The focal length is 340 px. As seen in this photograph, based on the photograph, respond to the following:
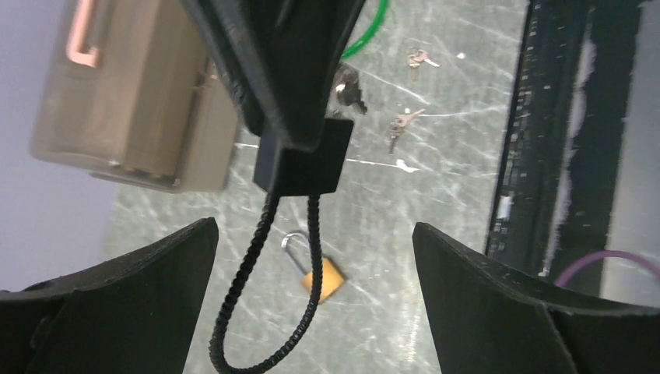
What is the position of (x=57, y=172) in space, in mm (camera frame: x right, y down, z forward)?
(-493, -30, 604)

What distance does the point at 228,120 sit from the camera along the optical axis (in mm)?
570

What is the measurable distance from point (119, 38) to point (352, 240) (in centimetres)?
42.3

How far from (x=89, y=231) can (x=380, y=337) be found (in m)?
0.606

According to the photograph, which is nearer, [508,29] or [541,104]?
[541,104]

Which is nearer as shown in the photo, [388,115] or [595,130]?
[595,130]

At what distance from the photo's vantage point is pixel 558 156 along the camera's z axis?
1.364ft

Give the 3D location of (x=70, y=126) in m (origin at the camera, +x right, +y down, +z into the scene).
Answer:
(-0.350, -0.085, 0.450)

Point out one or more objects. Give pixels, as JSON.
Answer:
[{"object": "black cable lock", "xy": [304, 160]}]

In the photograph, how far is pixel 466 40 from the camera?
1.572 ft

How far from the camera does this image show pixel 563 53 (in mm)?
429

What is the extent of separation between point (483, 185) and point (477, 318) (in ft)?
1.314

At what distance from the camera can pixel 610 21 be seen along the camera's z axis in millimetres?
414

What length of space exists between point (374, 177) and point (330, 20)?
1.321 feet

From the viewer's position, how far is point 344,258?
502 millimetres

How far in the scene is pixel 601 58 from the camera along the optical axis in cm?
41.2

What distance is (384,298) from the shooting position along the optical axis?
47.3 centimetres

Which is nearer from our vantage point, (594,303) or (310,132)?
(594,303)
